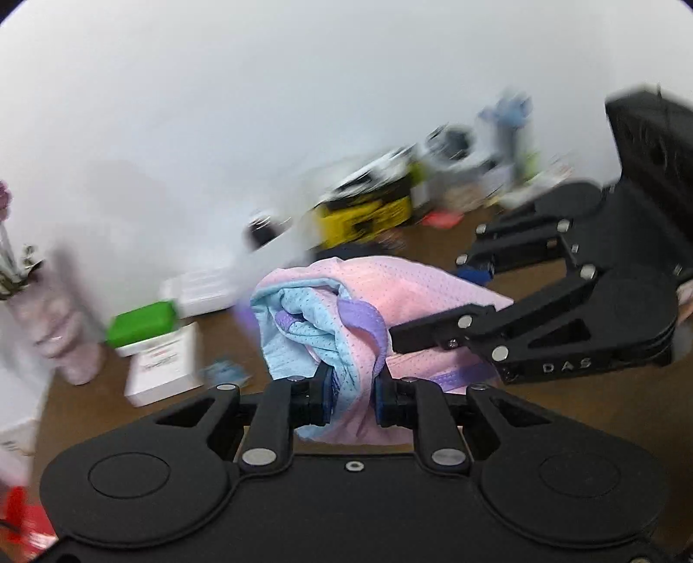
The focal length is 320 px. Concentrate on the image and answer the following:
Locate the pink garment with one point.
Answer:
[415,294]

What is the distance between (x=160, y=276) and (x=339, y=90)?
1.708ft

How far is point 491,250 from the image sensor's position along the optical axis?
0.17 meters

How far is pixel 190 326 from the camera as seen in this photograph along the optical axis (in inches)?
18.39

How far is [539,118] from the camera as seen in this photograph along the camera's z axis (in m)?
0.69

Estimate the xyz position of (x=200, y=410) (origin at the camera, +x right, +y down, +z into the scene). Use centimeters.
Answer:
(-4.5, 3.6, 8.2)

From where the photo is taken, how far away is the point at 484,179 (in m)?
0.65

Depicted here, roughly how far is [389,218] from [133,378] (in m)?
0.53

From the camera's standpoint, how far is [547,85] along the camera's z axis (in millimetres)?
643

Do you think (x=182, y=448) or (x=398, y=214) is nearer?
(x=182, y=448)

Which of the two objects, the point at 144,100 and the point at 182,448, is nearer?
the point at 182,448

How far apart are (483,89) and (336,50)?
357mm

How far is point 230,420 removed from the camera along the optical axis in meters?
0.08

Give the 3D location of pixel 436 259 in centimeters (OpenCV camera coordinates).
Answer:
(13.6, -4.5, 52.5)

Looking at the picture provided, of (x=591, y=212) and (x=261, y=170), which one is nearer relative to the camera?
(x=591, y=212)

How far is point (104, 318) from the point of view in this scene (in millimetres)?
580

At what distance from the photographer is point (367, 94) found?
553 mm

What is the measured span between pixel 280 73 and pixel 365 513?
616 mm

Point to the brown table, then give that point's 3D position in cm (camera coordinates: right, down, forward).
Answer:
(86, 389), at (-50.4, 19.5, 43.1)
